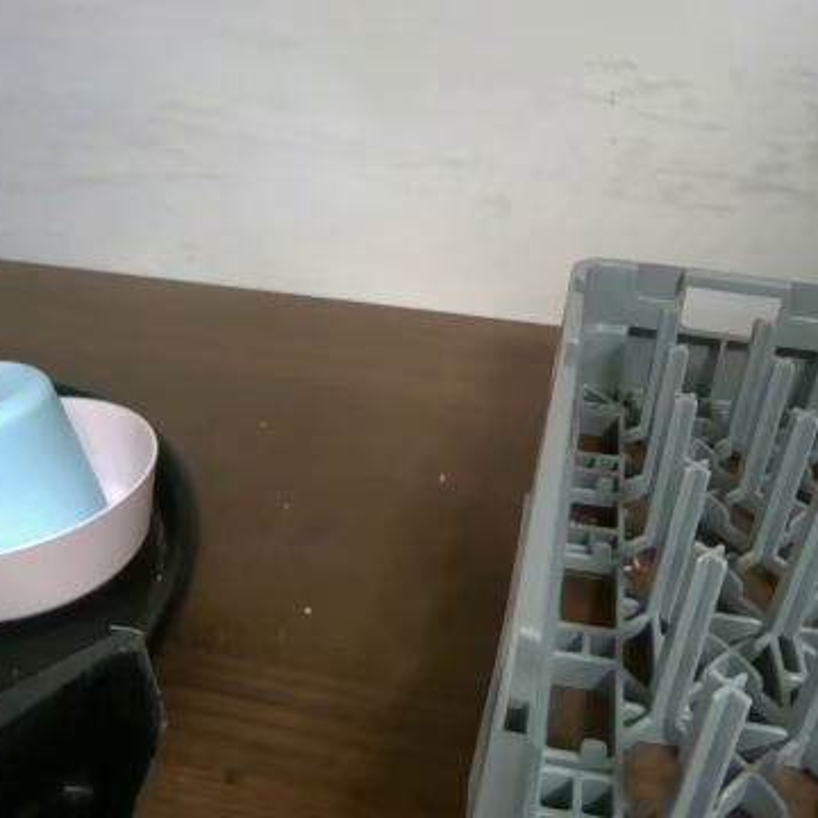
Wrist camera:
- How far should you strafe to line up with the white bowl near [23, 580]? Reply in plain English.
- The side-to-side move that centers the gripper on the white bowl near [23, 580] is 18.7 centimeters left.
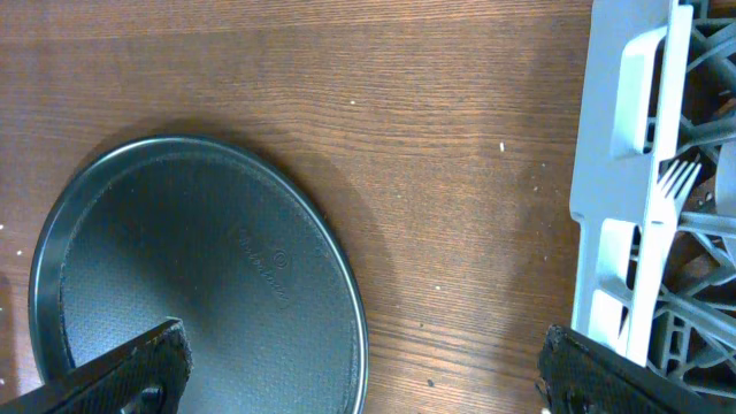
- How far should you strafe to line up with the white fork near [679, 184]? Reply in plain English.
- The side-to-side move that centers the gripper on the white fork near [679, 184] is 19.4 centimeters right.
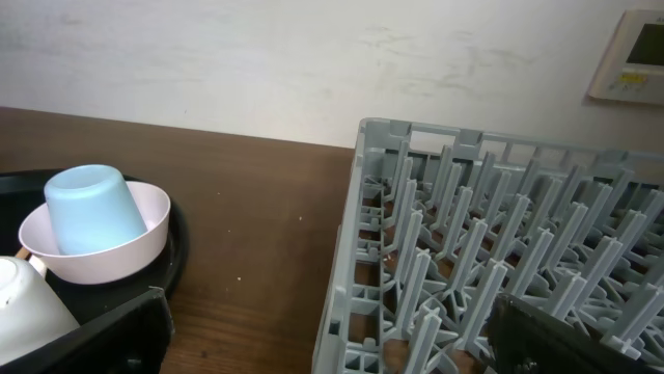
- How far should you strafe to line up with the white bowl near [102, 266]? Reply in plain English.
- The side-to-side move that centers the gripper on the white bowl near [102, 266] is 19.2 centimeters left.
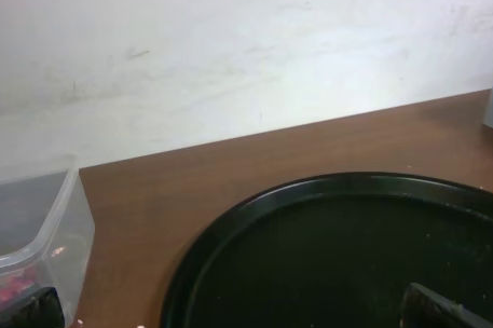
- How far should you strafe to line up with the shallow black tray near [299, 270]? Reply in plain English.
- The side-to-side move that centers the gripper on the shallow black tray near [299, 270] is 6.1 centimeters right.
